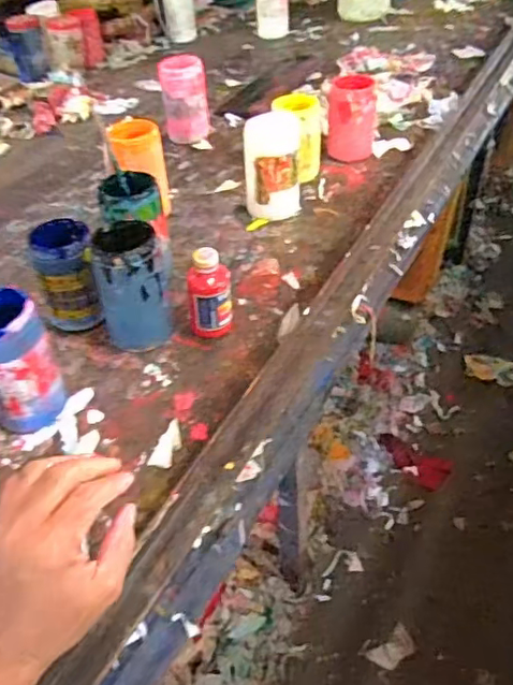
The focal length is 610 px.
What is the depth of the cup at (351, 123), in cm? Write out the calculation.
Opposite edges: (353, 73), (350, 162)
Physical span ≈ 17.9 cm
Span in pixels = √((353 − 350)² + (162 − 73)²) = 89 px
Depth = focal length × physical span / span in pixels = 610 × 17.9 / 89 = 122.7 cm
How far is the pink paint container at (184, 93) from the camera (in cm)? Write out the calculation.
Opposite edges: (177, 54), (192, 145)
Physical span ≈ 20.5 cm
Span in pixels = √((192 − 177)² + (145 − 54)²) = 92 px
Depth = focal length × physical span / span in pixels = 610 × 20.5 / 92 = 135.9 cm
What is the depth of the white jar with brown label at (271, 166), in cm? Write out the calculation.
Opposite edges: (271, 110), (271, 221)
Physical span ≈ 19.7 cm
Span in pixels = 221 − 110 = 111 px
Depth = focal length × physical span / span in pixels = 610 × 19.7 / 111 = 108.3 cm
